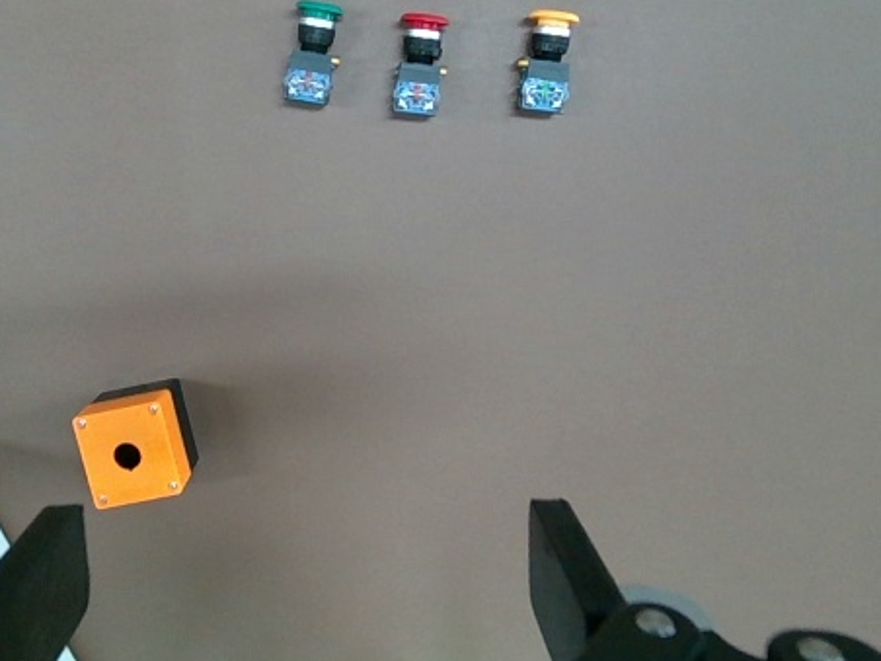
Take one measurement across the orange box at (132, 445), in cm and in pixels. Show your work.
Actual span: about 8.9 cm
Endpoints: (82, 458), (192, 431)
Span in pixels = sqrt((192 - 82)^2 + (458 - 431)^2) = 113 px
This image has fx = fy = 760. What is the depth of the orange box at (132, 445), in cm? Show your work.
Depth = focal length * actual span / span in pixels = 760 * 8.9 / 113 = 59.9 cm
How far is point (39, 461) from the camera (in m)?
0.661
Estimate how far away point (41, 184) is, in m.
0.630
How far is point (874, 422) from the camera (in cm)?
64.6
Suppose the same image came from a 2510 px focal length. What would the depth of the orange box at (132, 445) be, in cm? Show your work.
Depth = focal length * actual span / span in pixels = 2510 * 8.9 / 113 = 197.7 cm
